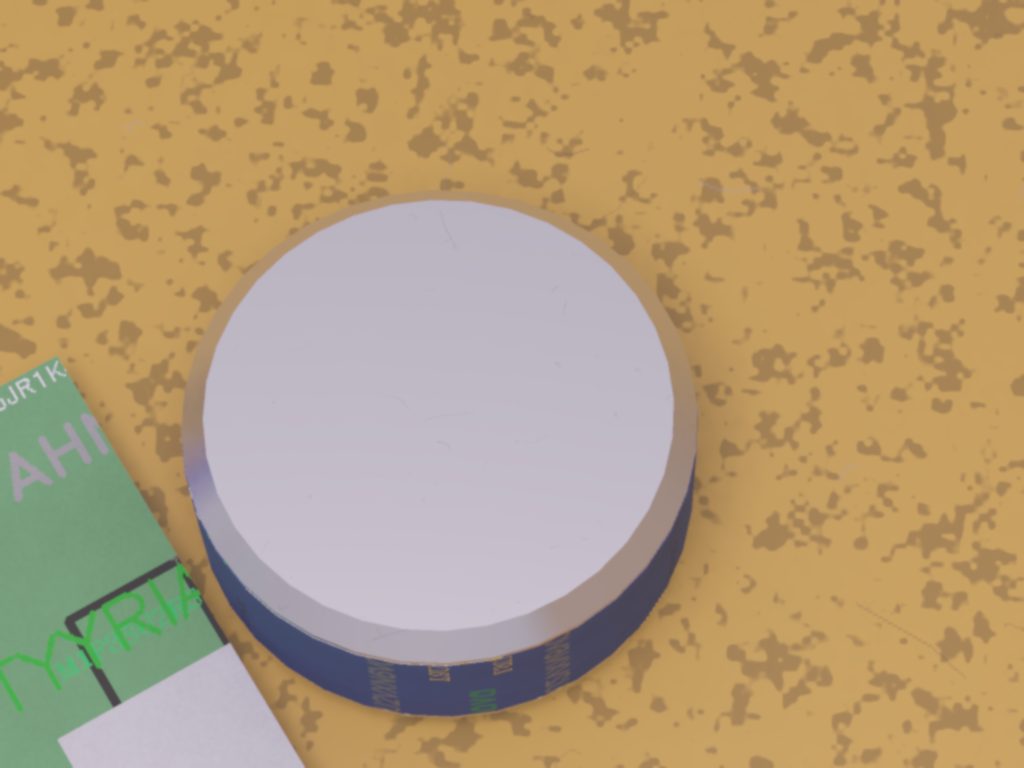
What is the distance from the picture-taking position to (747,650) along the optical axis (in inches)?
23.07

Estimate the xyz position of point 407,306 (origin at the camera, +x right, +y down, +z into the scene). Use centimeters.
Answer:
(-1.7, -1.3, 57.5)

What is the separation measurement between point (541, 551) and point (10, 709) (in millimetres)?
93

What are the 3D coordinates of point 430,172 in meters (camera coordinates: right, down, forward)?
(-0.015, -0.038, 0.625)

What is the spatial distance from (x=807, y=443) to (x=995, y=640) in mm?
47

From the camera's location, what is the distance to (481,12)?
63.8cm

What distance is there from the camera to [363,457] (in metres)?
0.564

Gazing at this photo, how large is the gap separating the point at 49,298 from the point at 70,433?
0.107 ft

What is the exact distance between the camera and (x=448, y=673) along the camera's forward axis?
1.828ft

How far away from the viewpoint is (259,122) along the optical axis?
62.9 centimetres

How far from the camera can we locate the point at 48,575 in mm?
583

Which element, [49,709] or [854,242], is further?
[854,242]

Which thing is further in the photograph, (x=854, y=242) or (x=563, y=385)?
(x=854, y=242)

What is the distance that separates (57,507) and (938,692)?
152mm

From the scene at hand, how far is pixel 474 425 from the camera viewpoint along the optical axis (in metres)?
0.566

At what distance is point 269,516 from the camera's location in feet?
1.836

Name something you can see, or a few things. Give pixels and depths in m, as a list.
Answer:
- can (441,452): 0.564 m
